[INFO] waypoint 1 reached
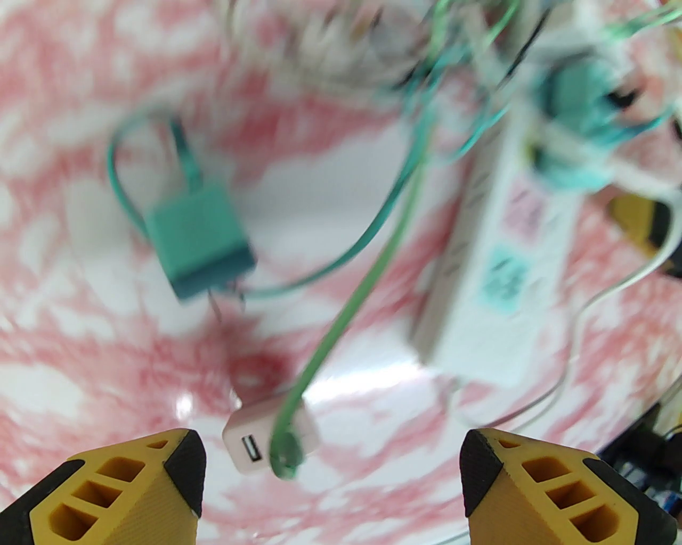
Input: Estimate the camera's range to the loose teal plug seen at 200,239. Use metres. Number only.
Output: 0.149
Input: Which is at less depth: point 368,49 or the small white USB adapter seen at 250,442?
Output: small white USB adapter seen at 250,442
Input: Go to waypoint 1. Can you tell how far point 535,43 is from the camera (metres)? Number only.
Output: 0.159
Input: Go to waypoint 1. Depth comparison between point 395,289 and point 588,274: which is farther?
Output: point 588,274
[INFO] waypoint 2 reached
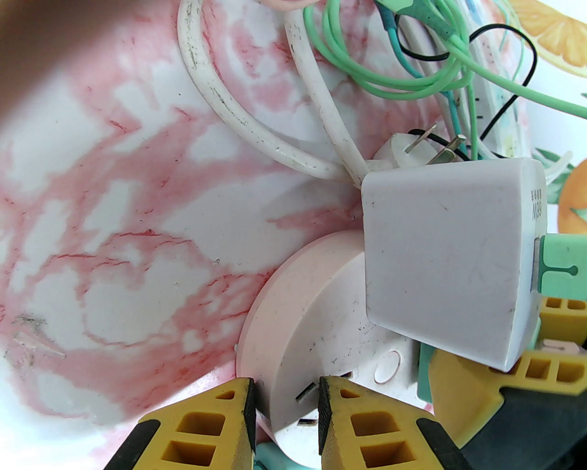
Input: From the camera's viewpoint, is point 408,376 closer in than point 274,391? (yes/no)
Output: No
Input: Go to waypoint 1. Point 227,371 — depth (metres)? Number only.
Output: 0.188
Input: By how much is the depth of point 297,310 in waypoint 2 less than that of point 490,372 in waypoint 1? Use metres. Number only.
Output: 0.103
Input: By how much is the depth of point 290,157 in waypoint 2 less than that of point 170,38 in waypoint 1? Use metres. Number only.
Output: 0.047
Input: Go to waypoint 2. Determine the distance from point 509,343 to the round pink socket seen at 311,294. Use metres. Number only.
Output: 0.058
